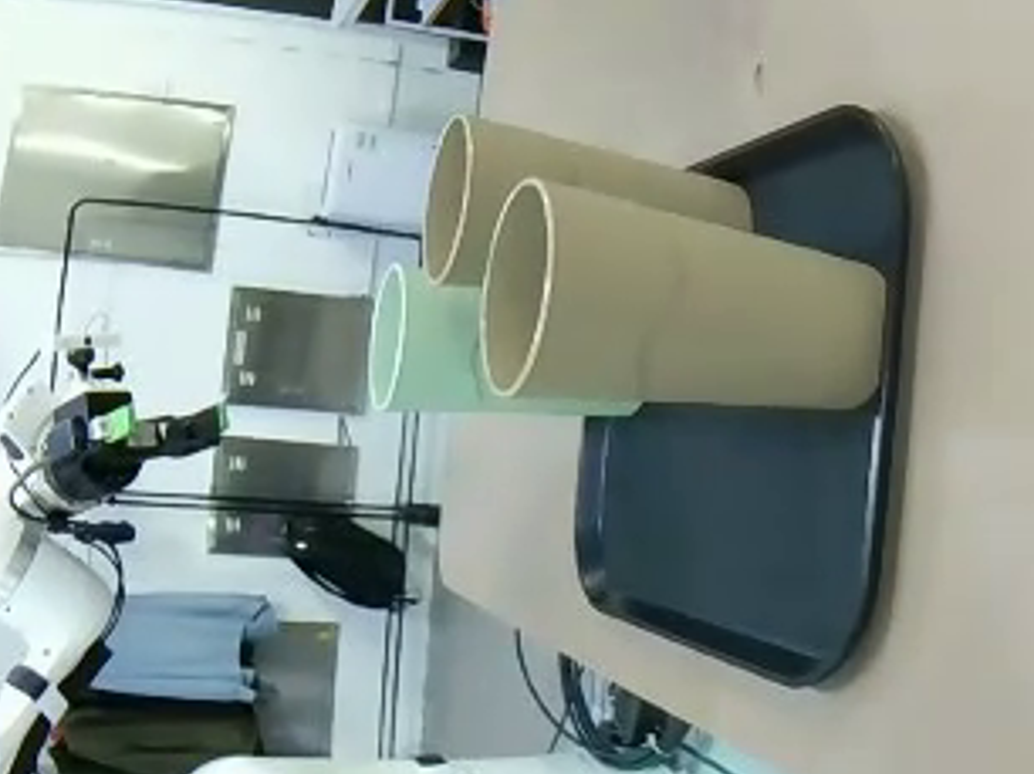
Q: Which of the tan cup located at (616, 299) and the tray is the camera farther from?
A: tray
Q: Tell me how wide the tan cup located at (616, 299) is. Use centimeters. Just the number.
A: 7.2
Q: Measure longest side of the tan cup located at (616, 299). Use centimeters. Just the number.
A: 16.8
